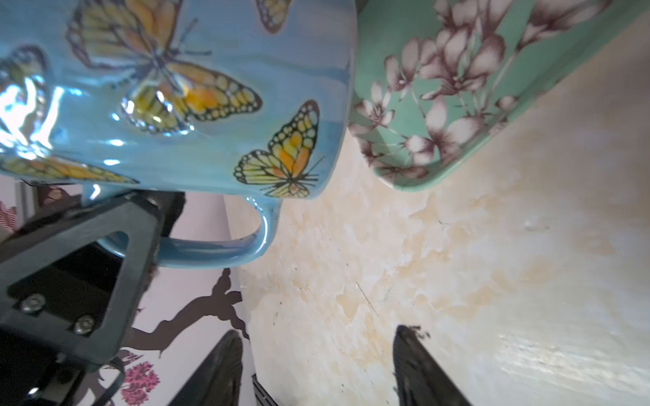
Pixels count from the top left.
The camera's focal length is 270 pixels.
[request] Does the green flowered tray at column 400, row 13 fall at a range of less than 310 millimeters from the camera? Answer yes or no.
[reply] yes
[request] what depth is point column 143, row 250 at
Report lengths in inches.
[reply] 4.6 inches
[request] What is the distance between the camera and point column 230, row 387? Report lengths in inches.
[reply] 3.3 inches
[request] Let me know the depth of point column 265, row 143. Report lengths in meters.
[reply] 0.086 meters
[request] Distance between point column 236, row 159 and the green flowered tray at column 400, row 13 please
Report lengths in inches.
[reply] 6.2 inches
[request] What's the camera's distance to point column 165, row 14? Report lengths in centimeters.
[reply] 6.8 centimeters
